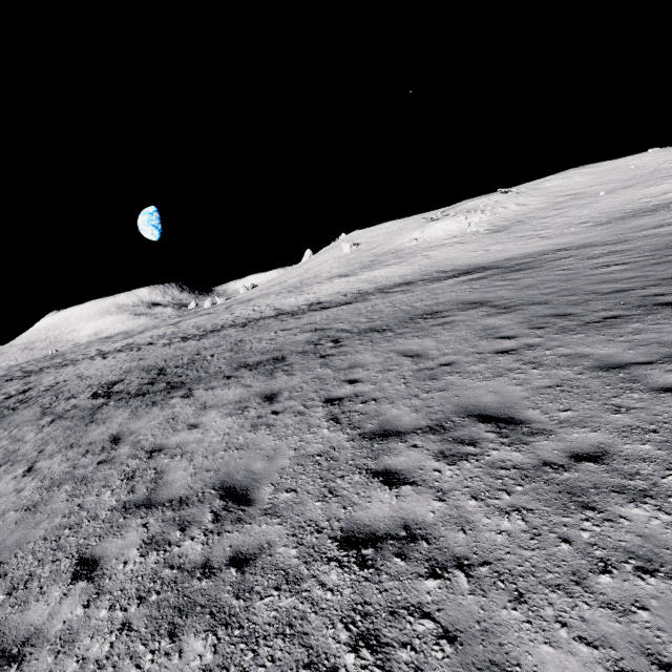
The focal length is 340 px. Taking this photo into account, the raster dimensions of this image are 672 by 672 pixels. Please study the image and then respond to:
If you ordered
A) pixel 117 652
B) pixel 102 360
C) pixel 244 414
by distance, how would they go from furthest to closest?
1. pixel 102 360
2. pixel 244 414
3. pixel 117 652

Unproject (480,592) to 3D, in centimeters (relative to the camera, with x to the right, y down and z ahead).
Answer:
(118, 210, 275)

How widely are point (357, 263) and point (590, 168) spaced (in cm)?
4242

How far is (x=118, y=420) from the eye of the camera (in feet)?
35.1

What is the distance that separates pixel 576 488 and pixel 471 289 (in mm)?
14554

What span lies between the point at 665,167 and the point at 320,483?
206ft

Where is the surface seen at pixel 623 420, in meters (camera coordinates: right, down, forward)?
(3.70, 1.09, 4.32)

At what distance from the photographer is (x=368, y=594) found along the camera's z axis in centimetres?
299

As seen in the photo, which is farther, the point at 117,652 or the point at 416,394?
the point at 416,394

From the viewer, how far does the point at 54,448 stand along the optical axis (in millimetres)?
9594

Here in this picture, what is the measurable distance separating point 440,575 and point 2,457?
13195mm

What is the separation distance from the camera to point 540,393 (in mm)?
5527

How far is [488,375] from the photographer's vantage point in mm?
6719

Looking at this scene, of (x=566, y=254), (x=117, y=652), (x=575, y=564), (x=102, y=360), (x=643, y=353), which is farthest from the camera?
(x=102, y=360)

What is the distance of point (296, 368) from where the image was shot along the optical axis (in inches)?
439

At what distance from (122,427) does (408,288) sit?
1923cm

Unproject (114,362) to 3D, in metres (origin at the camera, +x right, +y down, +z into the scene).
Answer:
(-18.22, 2.21, 27.70)

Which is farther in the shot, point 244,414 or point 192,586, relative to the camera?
point 244,414

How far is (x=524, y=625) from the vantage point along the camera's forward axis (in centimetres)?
245

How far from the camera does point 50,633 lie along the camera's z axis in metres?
3.50

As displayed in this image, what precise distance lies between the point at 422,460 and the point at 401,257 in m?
41.8

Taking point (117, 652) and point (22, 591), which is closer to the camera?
point (117, 652)

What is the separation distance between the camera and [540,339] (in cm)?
787
